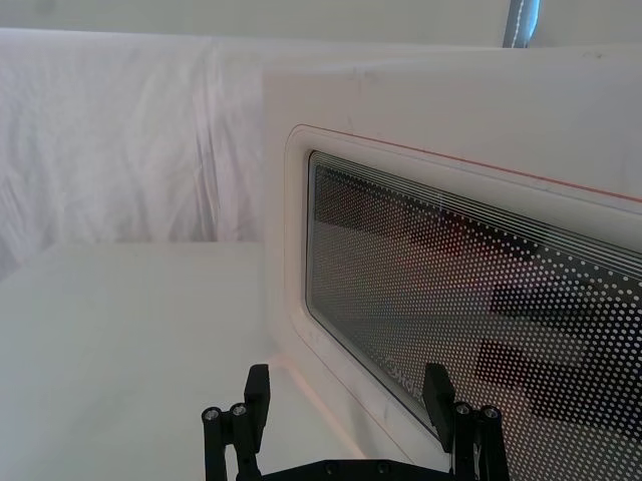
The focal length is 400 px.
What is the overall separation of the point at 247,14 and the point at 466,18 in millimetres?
463

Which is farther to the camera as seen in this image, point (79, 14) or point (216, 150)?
point (79, 14)

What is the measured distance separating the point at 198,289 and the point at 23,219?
1.279 ft

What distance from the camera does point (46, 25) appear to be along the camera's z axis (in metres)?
0.77

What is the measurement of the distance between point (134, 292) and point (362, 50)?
0.49 metres

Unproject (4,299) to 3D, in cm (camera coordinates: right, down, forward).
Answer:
(-37.0, 6.7, 45.6)

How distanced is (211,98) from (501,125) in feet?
1.88

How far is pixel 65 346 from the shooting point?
0.38 meters

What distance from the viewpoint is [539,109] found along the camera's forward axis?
12.8 centimetres

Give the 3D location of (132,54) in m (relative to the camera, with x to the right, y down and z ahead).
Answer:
(-0.288, -0.282, 0.594)

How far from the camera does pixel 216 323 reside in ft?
1.40

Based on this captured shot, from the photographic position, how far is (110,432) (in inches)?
11.57

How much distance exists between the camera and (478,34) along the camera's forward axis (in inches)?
33.69

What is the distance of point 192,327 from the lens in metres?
0.42

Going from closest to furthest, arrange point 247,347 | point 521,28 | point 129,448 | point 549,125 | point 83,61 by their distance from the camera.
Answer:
point 549,125
point 129,448
point 247,347
point 83,61
point 521,28

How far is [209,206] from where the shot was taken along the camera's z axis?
2.240 ft

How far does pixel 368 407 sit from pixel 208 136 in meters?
0.53

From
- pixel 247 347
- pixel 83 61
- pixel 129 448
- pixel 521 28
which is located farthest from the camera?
pixel 521 28

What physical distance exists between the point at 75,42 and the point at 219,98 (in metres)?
0.22

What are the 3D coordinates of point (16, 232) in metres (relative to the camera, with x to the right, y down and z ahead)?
(-0.515, -0.014, 0.660)

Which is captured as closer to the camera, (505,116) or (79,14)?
(505,116)

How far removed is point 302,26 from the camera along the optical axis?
815mm

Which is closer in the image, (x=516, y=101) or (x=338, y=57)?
(x=516, y=101)
